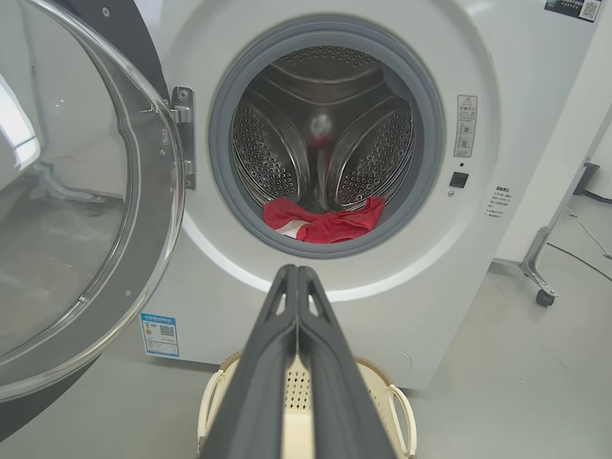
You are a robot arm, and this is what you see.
Operator: depth check: the white washing machine at pixel column 467, row 254 vs point column 189, row 109, which is farther
Answer in JSON.
Robot: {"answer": "white washing machine at pixel column 467, row 254"}
Operator: depth from camera for point column 187, row 238
Give it in m. Answer in JSON.
Robot: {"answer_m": 0.479}
Operator: Depth reading at point column 126, row 30 in m? Answer in JSON.
Robot: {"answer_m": 0.289}
